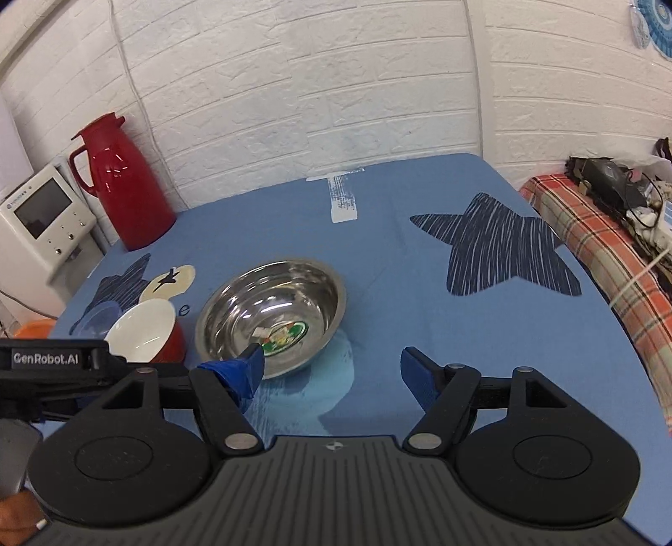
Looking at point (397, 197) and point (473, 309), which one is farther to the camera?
point (397, 197)

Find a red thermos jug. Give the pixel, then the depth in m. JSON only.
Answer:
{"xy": [121, 185], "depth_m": 0.516}

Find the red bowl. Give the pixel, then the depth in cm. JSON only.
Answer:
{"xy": [145, 332], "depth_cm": 32.2}

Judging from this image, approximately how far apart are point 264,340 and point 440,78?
0.549 meters

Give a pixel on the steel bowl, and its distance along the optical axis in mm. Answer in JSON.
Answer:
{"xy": [272, 314], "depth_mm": 318}

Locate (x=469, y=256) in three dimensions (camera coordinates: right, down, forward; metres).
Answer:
(0.156, -0.021, 0.341)

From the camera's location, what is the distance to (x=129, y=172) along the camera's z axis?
516mm

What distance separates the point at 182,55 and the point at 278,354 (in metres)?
0.584

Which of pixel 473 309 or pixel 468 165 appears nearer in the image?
pixel 473 309

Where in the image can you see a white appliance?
(41, 226)

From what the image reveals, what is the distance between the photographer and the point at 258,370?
125 mm

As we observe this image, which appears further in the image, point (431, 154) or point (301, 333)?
point (431, 154)

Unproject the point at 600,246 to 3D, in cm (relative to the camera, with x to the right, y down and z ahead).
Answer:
(46.2, -4.8, 39.9)

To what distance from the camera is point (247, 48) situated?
456mm

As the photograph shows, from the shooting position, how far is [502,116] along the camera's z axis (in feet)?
1.718

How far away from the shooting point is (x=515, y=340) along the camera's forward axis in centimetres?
24.4

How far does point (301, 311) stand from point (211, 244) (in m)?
0.277

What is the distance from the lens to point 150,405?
0.065 metres

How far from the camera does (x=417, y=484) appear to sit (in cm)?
4.3

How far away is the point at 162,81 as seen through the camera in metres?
0.478

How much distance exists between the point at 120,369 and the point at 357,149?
1.882ft
